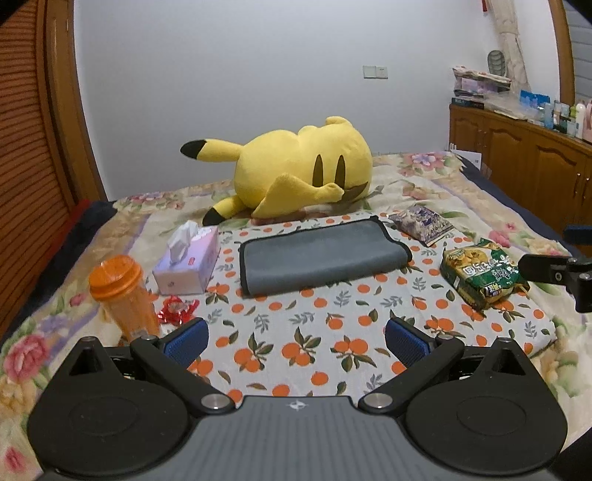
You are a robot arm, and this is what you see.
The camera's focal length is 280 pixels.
Give me the range from the camera to the orange-print cloth seen at (313, 333). In meters, please. No need to be exact.
0.37 meters.

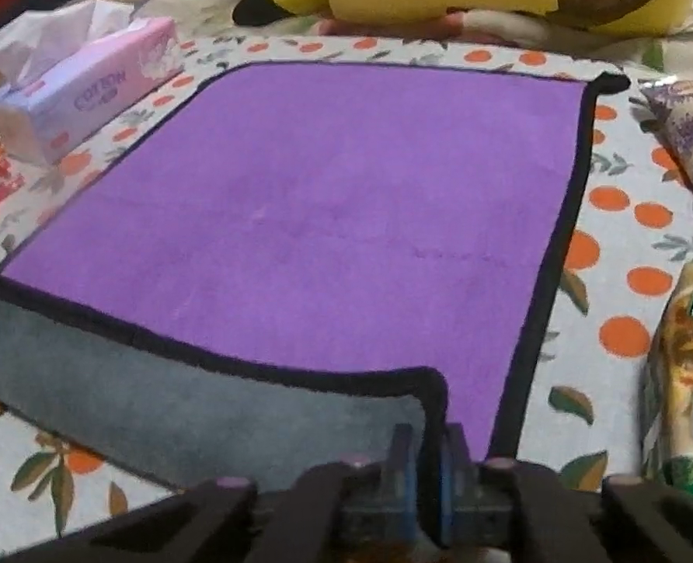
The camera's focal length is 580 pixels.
Give me the range from the camera to the surface at (303, 216). In meters, please. No need to be exact.
0.29 meters.

